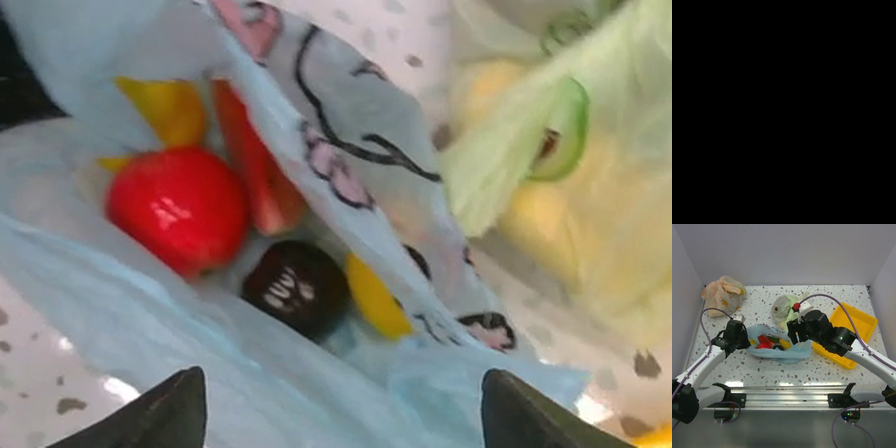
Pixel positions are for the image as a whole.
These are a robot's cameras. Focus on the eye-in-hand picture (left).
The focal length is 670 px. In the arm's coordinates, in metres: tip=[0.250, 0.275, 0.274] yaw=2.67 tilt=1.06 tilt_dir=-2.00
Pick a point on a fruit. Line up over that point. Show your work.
Fruit: pixel (177, 208)
Where the gripper would land: (376, 409)
Offset right in the image ≈ -0.105 m
Offset up in the image ≈ 0.106 m
Image right, in the arm's axes = (cos(yaw), sin(yaw)) = (cos(2.67), sin(2.67)) = (-0.891, 0.454)
Image up, in the arm's axes = (-sin(yaw), cos(yaw)) = (-0.454, -0.891)
Move = offset right × image right + offset up × image up = -0.105 × (-0.891, 0.454) + 0.106 × (-0.454, -0.891) = (0.045, -0.142) m
Target = tip + move = (0.250, 0.275) + (0.045, -0.142) = (0.295, 0.133) m
Distance to move = √(0.045² + (-0.142)²) = 0.149 m
Lined up before moving (within 0.02 m)? 0.149 ≥ 0.02, so no
